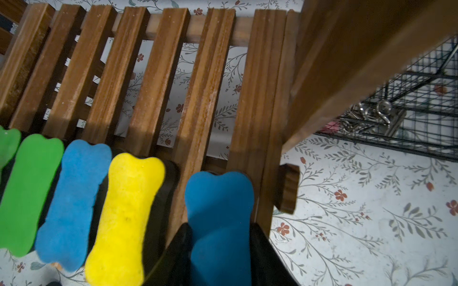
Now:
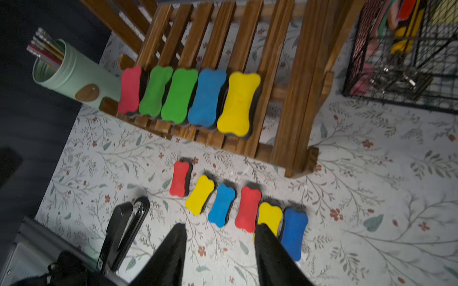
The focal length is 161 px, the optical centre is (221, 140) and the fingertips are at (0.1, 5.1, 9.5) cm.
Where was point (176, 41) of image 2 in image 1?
[50, 70]
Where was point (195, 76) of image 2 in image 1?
[57, 154]
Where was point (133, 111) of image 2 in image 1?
out of view
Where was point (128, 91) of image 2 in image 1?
out of view
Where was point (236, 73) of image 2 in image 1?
[123, 156]
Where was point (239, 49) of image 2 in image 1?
[149, 96]
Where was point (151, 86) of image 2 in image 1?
out of view
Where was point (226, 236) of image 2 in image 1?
out of view
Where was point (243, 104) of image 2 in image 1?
[133, 226]
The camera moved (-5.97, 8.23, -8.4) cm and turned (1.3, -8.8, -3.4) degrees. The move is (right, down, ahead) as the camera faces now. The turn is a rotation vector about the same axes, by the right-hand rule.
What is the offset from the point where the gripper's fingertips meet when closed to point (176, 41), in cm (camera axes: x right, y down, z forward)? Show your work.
Match in image 1: (50, 70)
Lens distortion: small
Without the rotation = (50, 70) rotated by (-1.3, 8.8, 3.4) degrees = (100, 75)
Parallax in x = 100 − 176 = -76 px
Pixels from centre = 100 − 221 = -121 px
Depth = (focal length × move right − pixels from centre × move ahead) / parallax = (161 × (-5.97) − (-121) × (-8.4)) / (-76) = (-961.17 − 1016.4) / (-76) = -1977.57 / (-76) = 26.0 cm
Right of the camera ≈ -7.4 cm
Down from the camera ≈ -14.8 cm
Offset = (right, down, depth) − fingertips = (-7.4, -14.8, 26.0) − (0.1, 5.1, 9.5) = (-7.5, -19.9, 16.5) cm
Between the fingers? no
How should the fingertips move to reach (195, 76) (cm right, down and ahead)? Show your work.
Match in image 1: (57, 154)
Lens distortion: small
Without the rotation = (57, 154) rotated by (-1.3, 8.8, 3.4) degrees = (100, 148)
Parallax in x = 100 − 195 = -95 px
Pixels from centre = 100 − 221 = -121 px
Depth = (focal length × move right − pixels from centre × move ahead) / parallax = (161 × (-5.97) − (-121) × (-8.4)) / (-95) = (-961.17 − 1016.4) / (-95) = -1977.57 / (-95) = 20.8 cm
Right of the camera ≈ -3.5 cm
Down from the camera ≈ -7.6 cm
Offset = (right, down, depth) − fingertips = (-3.5, -7.6, 20.8) − (0.1, 5.1, 9.5) = (-3.6, -12.7, 11.3) cm
Between the fingers? no
